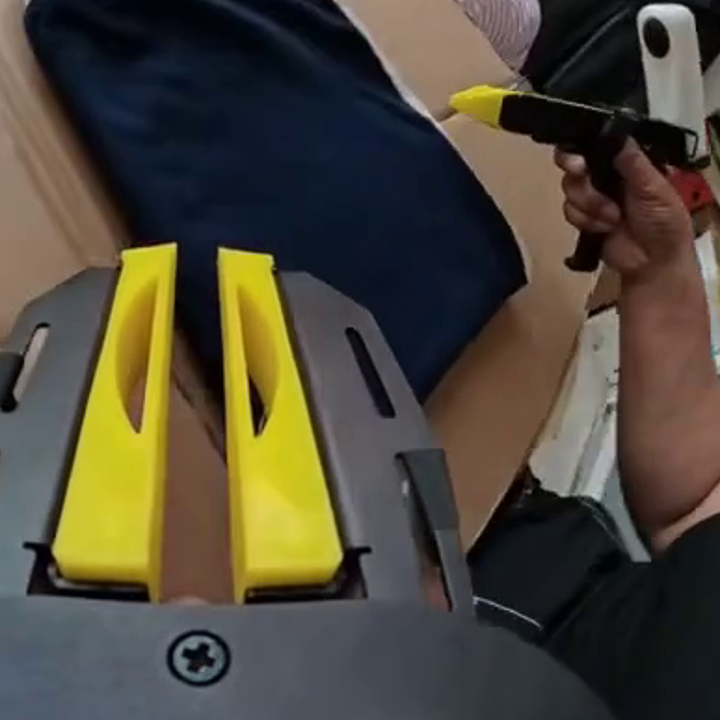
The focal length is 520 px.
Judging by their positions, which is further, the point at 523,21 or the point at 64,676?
the point at 523,21

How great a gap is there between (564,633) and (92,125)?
50.9 cm

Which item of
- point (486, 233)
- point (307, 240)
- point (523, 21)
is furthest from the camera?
point (523, 21)

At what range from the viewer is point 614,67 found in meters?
1.84

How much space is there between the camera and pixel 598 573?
1.501ft

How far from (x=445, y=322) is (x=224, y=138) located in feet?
0.73

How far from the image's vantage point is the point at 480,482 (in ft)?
1.49

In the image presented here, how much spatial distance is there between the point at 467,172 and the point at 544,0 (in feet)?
6.44

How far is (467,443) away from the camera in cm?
45.3

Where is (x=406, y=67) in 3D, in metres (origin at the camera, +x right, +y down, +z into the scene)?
(0.073, -0.336, 0.571)

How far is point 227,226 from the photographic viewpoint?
0.988 ft

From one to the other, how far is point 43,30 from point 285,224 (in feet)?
0.66

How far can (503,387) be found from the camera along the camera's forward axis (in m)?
0.51

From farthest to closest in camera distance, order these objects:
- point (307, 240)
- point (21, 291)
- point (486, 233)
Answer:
point (486, 233) → point (307, 240) → point (21, 291)

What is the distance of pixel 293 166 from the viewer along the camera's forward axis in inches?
13.83

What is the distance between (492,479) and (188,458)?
0.935ft

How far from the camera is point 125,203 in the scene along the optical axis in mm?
268

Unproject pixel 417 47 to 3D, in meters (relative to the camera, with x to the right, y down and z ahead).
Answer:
(0.097, -0.390, 0.611)

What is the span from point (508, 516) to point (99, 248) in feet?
1.45

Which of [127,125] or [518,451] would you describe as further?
[518,451]

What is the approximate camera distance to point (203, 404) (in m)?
0.29

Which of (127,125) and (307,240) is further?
(307,240)

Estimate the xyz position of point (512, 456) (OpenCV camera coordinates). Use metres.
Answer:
(0.144, 0.091, 0.496)
